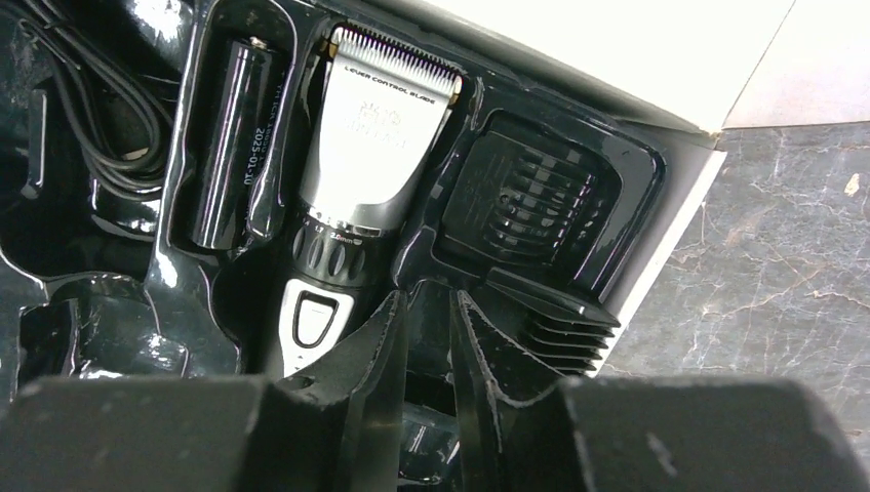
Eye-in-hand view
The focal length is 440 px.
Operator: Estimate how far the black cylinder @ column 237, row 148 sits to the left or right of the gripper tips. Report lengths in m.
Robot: About 0.058m to the left.
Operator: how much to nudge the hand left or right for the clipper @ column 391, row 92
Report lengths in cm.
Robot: 1.2cm to the left to line up with the clipper @ column 391, row 92.
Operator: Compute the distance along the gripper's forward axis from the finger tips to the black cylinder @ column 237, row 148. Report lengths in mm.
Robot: Approx. 27mm.
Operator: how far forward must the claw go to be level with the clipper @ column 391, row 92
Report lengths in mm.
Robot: 46mm along the approach axis.
